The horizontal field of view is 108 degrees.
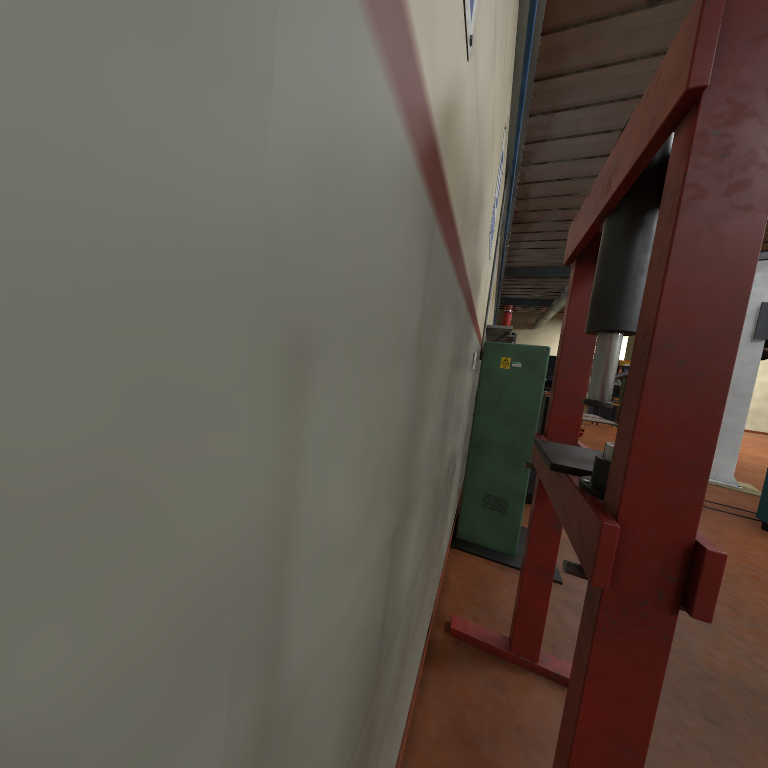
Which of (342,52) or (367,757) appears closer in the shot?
(342,52)

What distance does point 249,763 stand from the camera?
0.138 meters

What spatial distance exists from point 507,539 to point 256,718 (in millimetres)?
1923

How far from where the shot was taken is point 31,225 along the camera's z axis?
5.2 centimetres

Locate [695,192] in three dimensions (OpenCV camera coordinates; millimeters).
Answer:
(454, -279, 405)

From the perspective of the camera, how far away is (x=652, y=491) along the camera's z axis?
437 mm

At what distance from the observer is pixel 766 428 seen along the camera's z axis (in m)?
10.099

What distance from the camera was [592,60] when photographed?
2.506 meters

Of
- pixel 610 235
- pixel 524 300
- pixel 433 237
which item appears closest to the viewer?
pixel 433 237

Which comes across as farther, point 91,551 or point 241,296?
point 241,296

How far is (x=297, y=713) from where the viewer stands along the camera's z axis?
0.177m

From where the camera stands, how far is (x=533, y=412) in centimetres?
161.6

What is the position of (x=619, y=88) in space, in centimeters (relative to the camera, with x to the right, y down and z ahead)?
(229.9, -288.5, 271.5)

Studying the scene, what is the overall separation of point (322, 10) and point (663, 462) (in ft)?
2.038

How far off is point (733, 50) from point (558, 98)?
12.358 ft

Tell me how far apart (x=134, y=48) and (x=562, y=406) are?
117.2 cm

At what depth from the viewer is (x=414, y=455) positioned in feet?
1.318

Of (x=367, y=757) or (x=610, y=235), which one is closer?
(x=367, y=757)

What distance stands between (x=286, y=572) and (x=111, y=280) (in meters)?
0.147

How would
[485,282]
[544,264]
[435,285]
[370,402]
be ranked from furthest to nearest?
[544,264] > [485,282] > [435,285] > [370,402]

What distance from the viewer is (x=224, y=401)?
9.6 cm

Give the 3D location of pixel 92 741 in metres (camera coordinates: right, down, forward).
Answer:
(-0.077, 0.094, 0.073)

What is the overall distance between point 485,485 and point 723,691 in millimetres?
1095
